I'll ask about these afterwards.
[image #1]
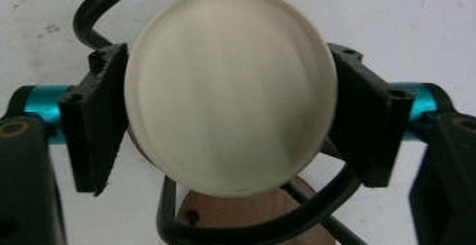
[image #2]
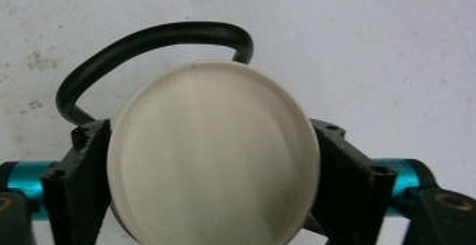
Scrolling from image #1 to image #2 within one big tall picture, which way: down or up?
up
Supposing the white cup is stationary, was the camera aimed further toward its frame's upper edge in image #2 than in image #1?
yes
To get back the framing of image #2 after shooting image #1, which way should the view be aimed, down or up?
up
